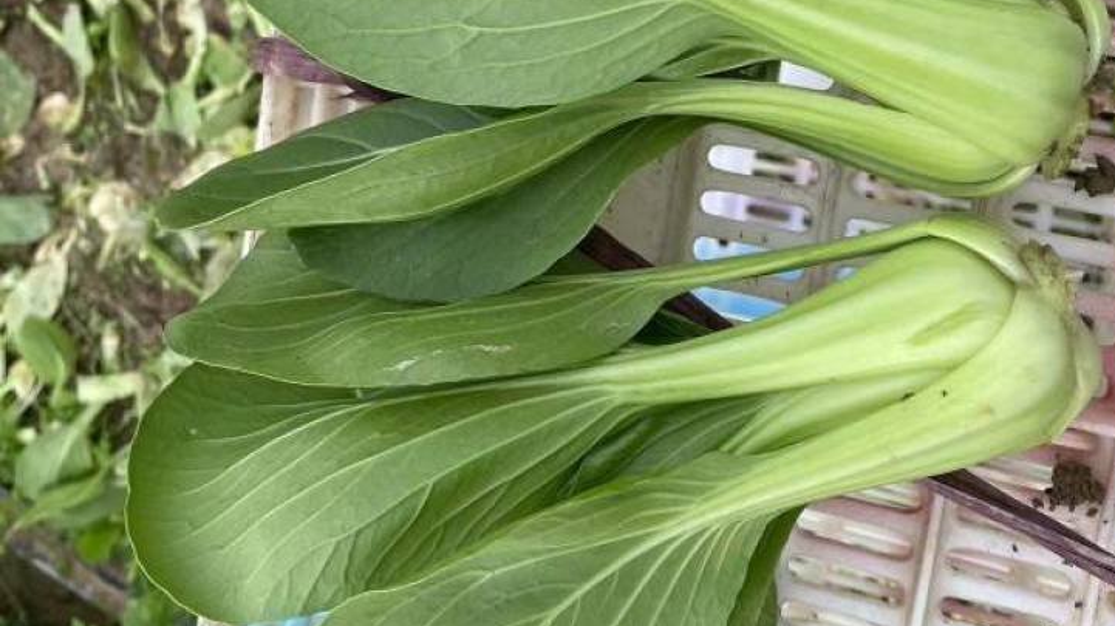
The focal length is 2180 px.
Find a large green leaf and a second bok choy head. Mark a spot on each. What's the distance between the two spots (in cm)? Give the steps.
Large green leaf: at (543, 138), depth: about 51.8 cm
Second bok choy head: at (565, 500), depth: about 54.0 cm
Gap across the image: about 9.0 cm
Depth gap = 54.0 - 51.8 = 2.2 cm
Total distance = sqrt(gap across the image^2 + depth gap^2) = sqrt(9.0^2 + 2.2^2) = 9.3 cm
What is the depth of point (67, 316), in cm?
83.1
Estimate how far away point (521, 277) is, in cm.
52.5
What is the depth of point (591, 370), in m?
0.54
